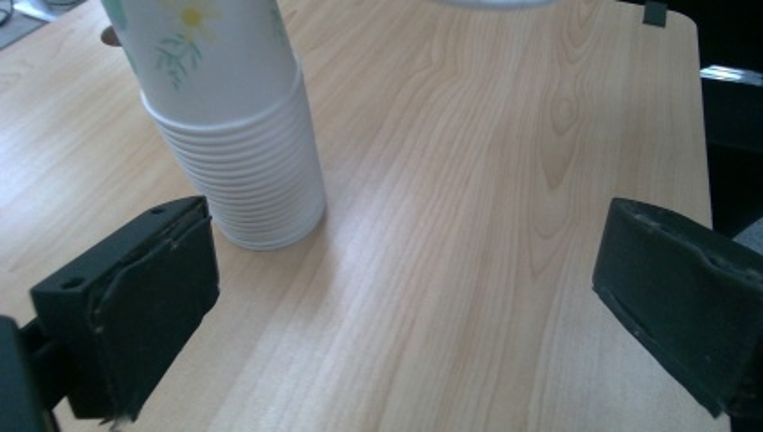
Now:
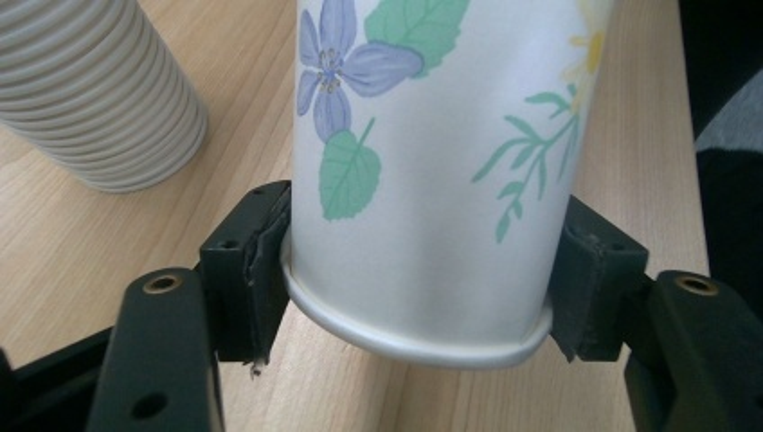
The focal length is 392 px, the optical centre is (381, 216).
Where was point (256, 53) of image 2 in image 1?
[366, 147]
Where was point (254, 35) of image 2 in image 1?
[364, 131]
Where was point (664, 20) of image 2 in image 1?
[699, 173]
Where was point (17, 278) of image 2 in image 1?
hidden
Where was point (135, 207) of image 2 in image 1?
[266, 265]
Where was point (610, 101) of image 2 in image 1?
hidden
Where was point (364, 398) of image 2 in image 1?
out of view
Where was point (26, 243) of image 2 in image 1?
hidden
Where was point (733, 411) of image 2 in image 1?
on the gripper
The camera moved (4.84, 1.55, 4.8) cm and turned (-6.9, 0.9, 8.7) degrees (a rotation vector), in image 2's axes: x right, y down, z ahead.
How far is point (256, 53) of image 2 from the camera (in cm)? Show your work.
Same point in image 1: (366, 147)
Lens distortion: small
Without the rotation = (366, 147) rotated by (6.9, -0.9, -8.7) degrees = (345, 101)
Disparity in x = 345 − 256 = 89 px
Pixels from centre = 345 − 381 = -36 px
Depth = (focal length × move right − pixels from centre × move ahead) / disparity = (392 × 4.84 − (-36) × 4.8) / 89 = (1897.28 − (-172.8)) / 89 = 2070.08 / 89 = 23.3 cm
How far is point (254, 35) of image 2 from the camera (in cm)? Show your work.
Same point in image 1: (364, 131)
Lens distortion: small
Without the rotation = (364, 131) rotated by (6.9, -0.9, -8.7) degrees = (340, 84)
Disparity in x = 340 − 254 = 86 px
Pixels from centre = 340 − 381 = -41 px
Depth = (focal length × move right − pixels from centre × move ahead) / disparity = (392 × 4.84 − (-41) × 4.8) / 86 = (1897.28 − (-196.8)) / 86 = 2094.08 / 86 = 24.3 cm
